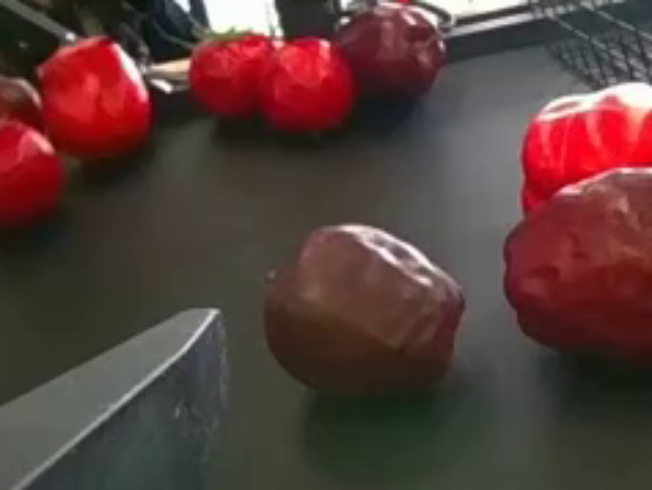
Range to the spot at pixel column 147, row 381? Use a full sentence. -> The estimated depth of the spot at pixel column 147, row 381 from the camera is 89 millimeters.
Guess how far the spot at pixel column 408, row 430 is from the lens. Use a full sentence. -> From the lens, the spot at pixel column 408, row 430 is about 350 millimeters away.
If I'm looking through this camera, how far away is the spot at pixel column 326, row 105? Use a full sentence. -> Relative to the camera, the spot at pixel column 326, row 105 sits at a depth of 632 millimeters.
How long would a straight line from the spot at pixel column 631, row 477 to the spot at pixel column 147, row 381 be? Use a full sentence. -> The spot at pixel column 147, row 381 lies at a distance from the spot at pixel column 631, row 477 of about 252 millimeters.
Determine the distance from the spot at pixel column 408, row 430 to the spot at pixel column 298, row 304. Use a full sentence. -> The distance separating the spot at pixel column 408, row 430 and the spot at pixel column 298, row 304 is roughly 65 millimeters.
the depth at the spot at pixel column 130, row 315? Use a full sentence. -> Along the camera's viewing axis, the spot at pixel column 130, row 315 is 489 millimeters out.
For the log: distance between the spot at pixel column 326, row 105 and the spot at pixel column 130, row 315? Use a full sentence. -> The segment joining the spot at pixel column 326, row 105 and the spot at pixel column 130, row 315 has a length of 221 millimeters.
